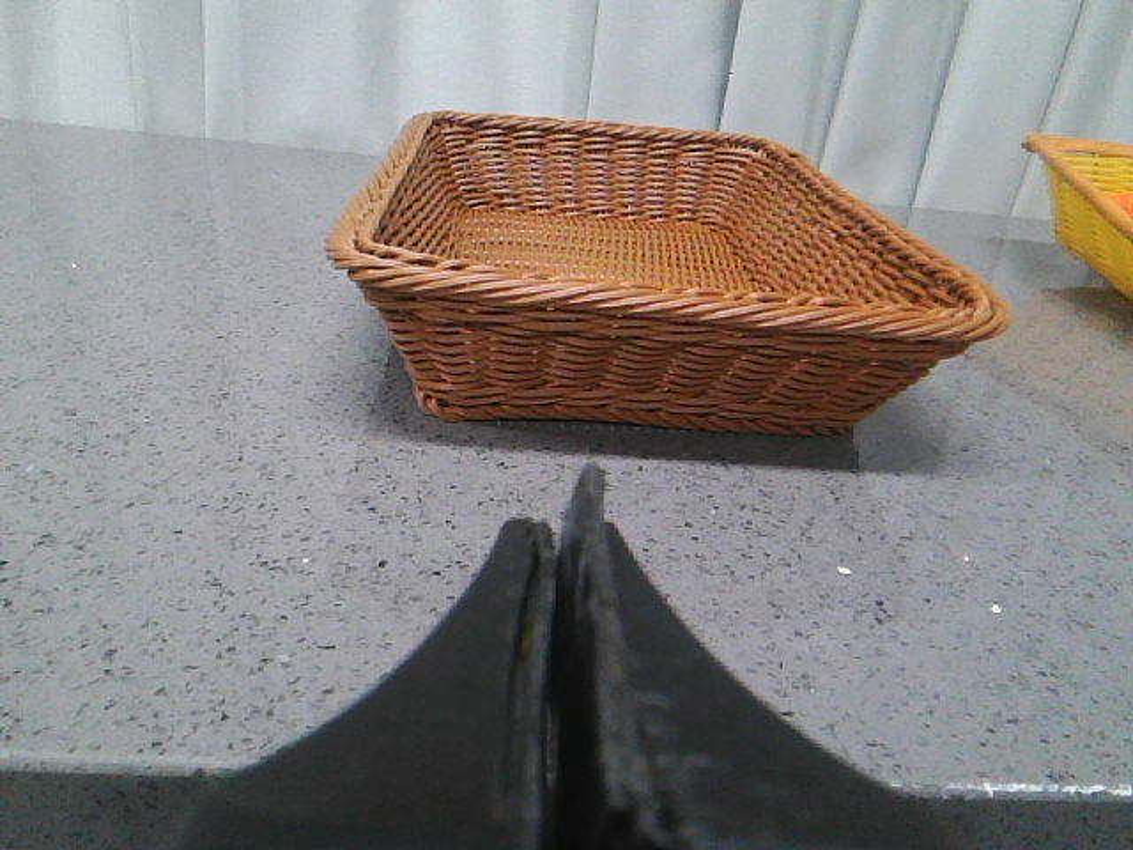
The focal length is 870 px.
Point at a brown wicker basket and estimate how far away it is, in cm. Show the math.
Position in the image: (655, 339)
Opposite edges: (331, 261), (991, 288)
Size in pixels = √((991 − 331)² + (288 − 261)²) = 661 px
True size ≈ 23.7 cm
Depth = focal length × true size ÷ size in pixels = 870 × 23.7 ÷ 661 = 31.2 cm
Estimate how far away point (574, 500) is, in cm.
12.6
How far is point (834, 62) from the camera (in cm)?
73.4
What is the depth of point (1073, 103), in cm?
76.1
